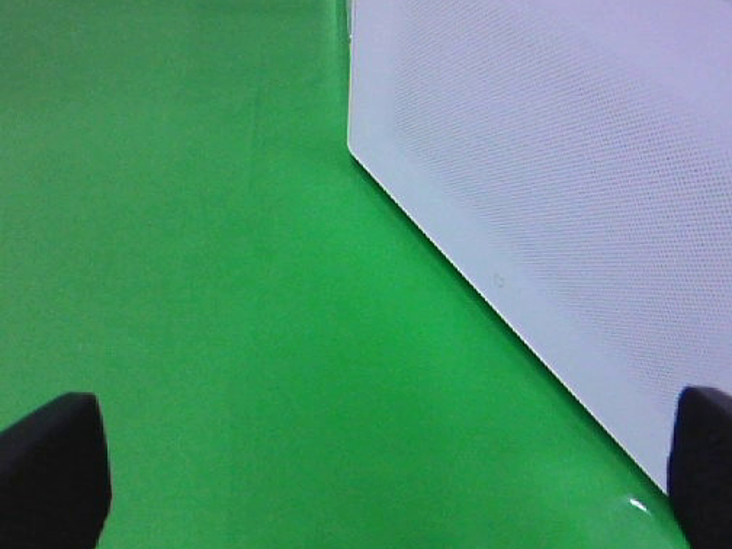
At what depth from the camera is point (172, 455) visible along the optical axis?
1.271 feet

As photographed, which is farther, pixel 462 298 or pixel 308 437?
pixel 462 298

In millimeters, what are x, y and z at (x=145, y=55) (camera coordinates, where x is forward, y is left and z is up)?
(628, 190, 190)

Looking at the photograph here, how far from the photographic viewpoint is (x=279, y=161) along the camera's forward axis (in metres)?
0.538

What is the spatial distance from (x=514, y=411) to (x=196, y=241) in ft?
0.776

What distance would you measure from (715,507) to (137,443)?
0.339 m

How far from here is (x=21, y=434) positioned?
0.102 meters

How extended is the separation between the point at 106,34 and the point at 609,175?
0.508 metres

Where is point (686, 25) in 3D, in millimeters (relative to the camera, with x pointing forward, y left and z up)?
(253, -115, 89)

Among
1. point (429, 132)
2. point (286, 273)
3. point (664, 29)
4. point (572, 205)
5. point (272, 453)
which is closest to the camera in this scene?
point (664, 29)

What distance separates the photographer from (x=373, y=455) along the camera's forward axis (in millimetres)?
385

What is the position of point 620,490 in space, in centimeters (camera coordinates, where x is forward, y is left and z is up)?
(37.1, -13.2, -11.1)

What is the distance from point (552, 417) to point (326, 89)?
1.099ft

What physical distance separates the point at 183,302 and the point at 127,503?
0.418ft

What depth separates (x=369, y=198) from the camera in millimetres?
513

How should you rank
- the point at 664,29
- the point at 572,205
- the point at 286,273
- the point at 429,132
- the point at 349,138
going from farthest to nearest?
the point at 349,138 → the point at 286,273 → the point at 429,132 → the point at 572,205 → the point at 664,29

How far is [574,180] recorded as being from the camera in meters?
0.333

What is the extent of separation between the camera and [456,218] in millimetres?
437

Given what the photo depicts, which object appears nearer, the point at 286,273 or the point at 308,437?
the point at 308,437

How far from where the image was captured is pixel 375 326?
1.444ft

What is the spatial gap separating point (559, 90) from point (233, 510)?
0.846 ft

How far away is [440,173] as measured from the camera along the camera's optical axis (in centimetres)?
43.3

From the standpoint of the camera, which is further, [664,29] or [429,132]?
[429,132]
